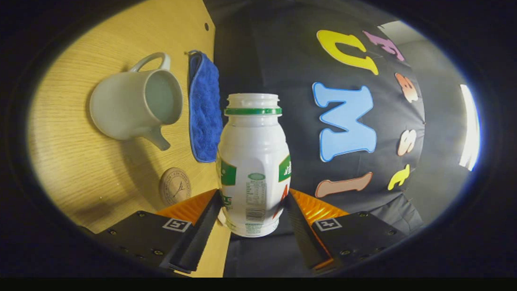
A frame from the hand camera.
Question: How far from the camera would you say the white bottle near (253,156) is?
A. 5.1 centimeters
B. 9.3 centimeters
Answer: B. 9.3 centimeters

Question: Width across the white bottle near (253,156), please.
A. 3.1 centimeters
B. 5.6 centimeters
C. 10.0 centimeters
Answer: B. 5.6 centimeters

